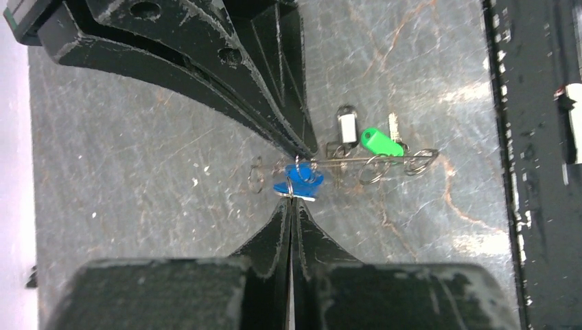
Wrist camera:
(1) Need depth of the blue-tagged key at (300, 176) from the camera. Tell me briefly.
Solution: 15.9 centimeters, roughly.
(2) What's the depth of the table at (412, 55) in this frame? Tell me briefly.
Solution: Approximately 30.5 centimeters.
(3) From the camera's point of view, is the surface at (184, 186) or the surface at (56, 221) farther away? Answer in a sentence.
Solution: The surface at (56, 221) lies farther out.
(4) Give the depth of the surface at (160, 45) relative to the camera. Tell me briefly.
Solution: 10.2 centimeters from the camera.
